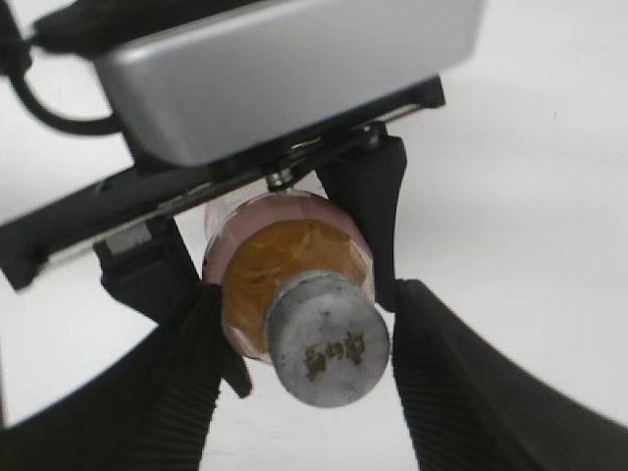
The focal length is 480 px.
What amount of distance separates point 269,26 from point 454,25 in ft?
0.119

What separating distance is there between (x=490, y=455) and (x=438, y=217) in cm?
29.7

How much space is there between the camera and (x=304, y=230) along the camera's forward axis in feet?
0.500

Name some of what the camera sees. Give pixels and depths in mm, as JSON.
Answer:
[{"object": "grey cap", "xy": [328, 341], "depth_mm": 114}]

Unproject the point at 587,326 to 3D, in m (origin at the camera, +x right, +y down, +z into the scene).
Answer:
(0.216, 0.087, 0.388)

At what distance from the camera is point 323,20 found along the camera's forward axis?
77 mm

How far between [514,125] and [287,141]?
267mm

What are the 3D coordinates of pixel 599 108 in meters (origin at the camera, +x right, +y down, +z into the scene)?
(0.210, -0.081, 0.361)

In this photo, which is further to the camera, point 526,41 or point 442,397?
point 526,41

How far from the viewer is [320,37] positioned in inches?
3.10

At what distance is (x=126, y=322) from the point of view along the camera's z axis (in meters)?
0.318

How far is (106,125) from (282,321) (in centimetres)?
7.3

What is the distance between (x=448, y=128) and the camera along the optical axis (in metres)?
0.342

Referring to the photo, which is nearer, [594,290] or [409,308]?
[409,308]

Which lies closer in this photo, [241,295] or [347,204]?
[241,295]

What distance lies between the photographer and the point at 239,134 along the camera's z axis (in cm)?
8.2

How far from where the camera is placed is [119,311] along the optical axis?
316mm

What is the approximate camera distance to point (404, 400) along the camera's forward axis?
11.1 cm
